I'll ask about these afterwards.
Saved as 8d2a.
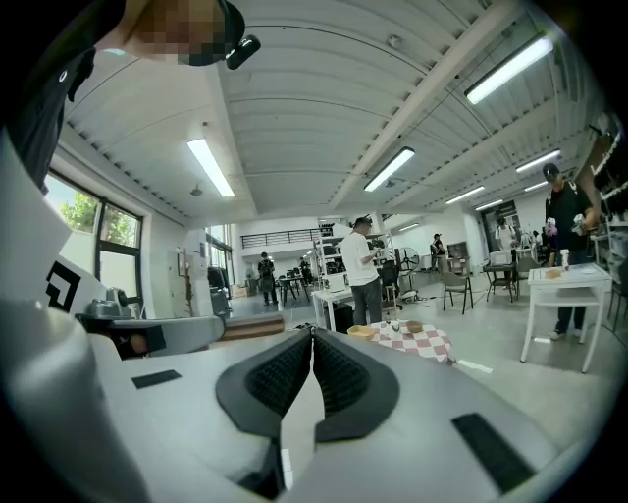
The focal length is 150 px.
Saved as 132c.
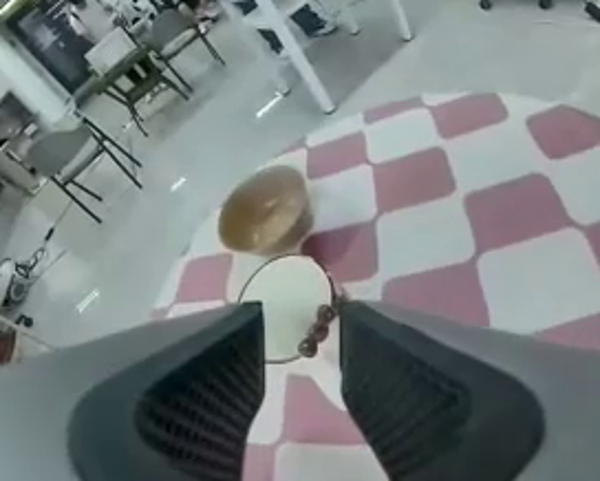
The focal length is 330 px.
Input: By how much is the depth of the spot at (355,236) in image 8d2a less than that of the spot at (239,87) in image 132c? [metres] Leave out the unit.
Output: 0.52
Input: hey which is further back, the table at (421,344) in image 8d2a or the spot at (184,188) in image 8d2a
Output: spot at (184,188) in image 8d2a
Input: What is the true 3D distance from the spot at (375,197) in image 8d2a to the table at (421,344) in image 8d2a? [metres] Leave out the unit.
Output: 3.91
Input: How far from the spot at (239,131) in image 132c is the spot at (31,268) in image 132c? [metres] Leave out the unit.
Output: 2.34
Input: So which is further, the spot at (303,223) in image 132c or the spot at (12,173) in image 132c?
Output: spot at (12,173) in image 132c
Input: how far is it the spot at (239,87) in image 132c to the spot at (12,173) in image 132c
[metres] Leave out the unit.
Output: 3.67
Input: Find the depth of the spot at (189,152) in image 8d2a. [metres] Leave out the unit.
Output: 1.38
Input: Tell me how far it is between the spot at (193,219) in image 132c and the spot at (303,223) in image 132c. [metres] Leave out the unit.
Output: 1.59
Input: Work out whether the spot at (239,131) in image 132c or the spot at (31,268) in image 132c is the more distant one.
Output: spot at (31,268) in image 132c
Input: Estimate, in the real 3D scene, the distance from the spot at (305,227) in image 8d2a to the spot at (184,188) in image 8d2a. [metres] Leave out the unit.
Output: 4.00
